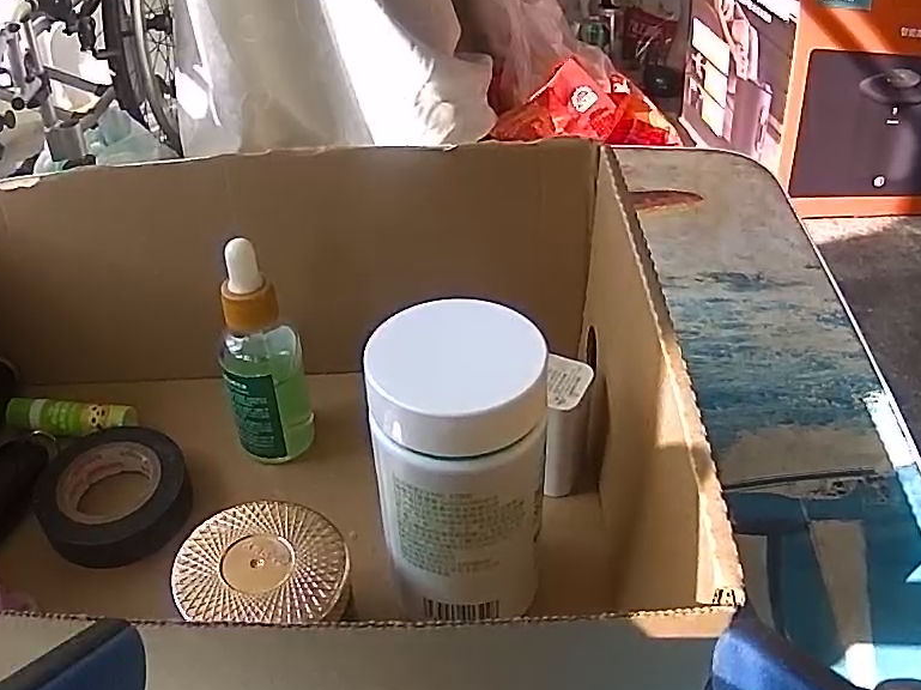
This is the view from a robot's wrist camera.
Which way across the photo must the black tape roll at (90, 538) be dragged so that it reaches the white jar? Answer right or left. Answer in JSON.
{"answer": "right"}

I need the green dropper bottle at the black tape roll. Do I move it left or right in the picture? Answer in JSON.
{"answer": "left"}

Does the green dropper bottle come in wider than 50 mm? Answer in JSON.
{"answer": false}

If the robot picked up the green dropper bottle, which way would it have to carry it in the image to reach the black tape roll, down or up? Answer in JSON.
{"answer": "down"}

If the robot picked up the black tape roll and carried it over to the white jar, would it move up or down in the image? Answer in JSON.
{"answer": "up"}

